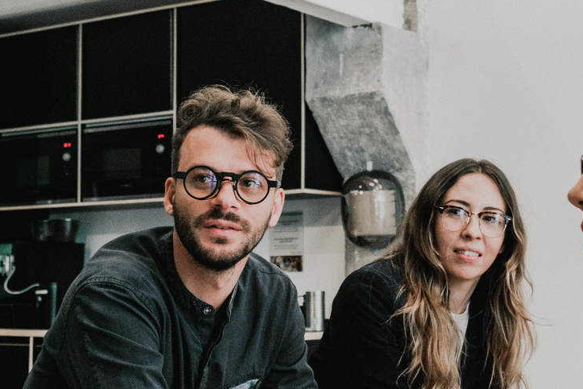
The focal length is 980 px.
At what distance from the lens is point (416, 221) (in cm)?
244

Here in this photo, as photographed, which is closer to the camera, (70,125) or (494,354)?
(494,354)

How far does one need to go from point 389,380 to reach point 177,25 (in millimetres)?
3138

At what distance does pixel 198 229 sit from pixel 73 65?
149 inches

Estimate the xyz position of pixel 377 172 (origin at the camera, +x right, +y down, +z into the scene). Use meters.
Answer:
(0.38, -0.10, 4.28)

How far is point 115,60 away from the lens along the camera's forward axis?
17.1 ft

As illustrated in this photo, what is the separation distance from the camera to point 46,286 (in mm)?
5689

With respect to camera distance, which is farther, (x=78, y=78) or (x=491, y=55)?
(x=78, y=78)

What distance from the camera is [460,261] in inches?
94.4

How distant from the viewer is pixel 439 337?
7.41 feet

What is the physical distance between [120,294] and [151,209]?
3885 mm

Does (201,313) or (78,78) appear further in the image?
(78,78)

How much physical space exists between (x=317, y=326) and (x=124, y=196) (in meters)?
1.34

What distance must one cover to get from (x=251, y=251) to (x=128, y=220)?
152 inches

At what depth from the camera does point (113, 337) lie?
166 cm

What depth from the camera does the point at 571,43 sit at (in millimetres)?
3863

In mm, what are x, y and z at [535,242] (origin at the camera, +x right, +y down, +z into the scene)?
(1003, 199, 3951)

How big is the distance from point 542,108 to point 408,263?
5.93ft

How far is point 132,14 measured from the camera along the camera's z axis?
5.13 meters

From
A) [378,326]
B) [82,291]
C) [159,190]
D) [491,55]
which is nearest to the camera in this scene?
[82,291]

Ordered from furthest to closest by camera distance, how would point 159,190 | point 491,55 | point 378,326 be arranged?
point 159,190, point 491,55, point 378,326

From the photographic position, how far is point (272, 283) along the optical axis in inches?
80.9

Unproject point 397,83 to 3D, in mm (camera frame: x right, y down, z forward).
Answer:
(454, -472, 4144)
